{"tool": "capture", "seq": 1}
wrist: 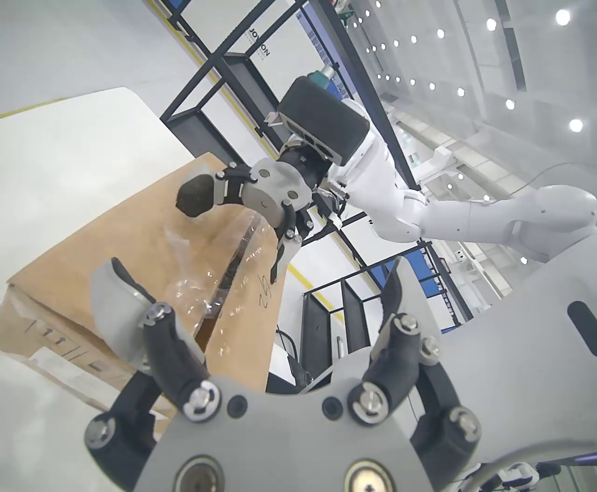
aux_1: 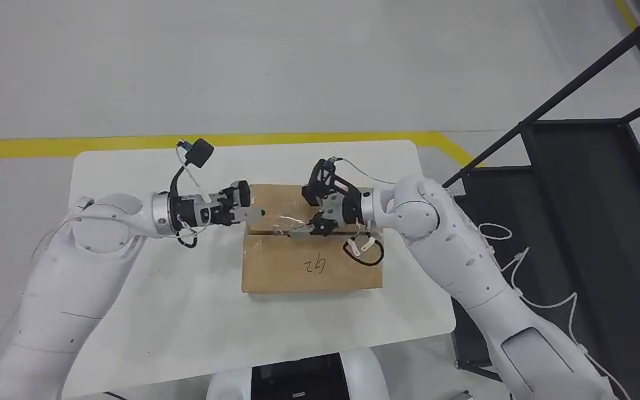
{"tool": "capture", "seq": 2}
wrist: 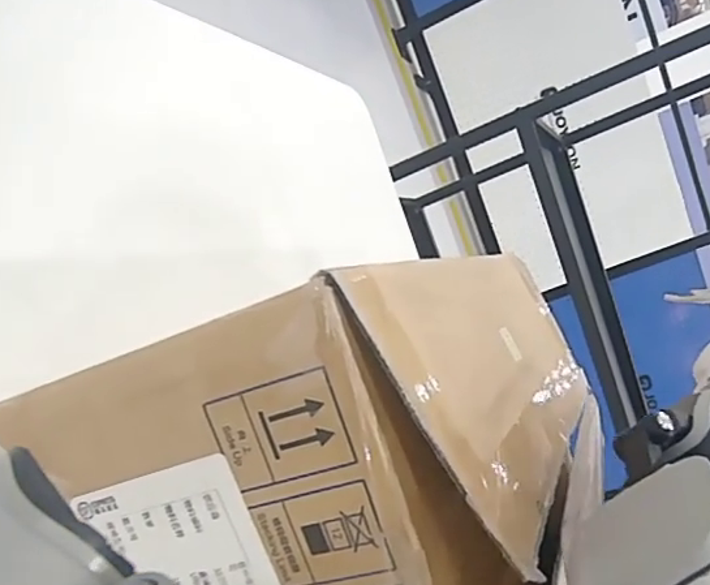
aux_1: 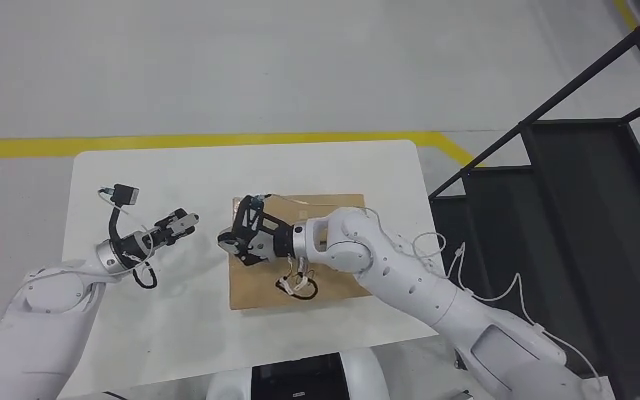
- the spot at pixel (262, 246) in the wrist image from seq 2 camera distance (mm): 480
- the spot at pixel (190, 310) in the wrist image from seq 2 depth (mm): 390
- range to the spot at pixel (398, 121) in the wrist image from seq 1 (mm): 4911
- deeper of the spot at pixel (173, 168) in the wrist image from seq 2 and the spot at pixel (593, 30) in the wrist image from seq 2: spot at pixel (593, 30) in the wrist image from seq 2
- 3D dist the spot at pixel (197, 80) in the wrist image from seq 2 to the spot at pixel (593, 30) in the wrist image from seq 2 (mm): 2789
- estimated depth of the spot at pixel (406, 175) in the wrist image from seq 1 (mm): 821
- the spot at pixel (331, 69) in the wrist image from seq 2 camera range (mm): 2428
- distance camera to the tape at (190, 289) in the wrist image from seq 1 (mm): 216
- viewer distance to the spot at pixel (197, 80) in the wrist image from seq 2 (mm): 486
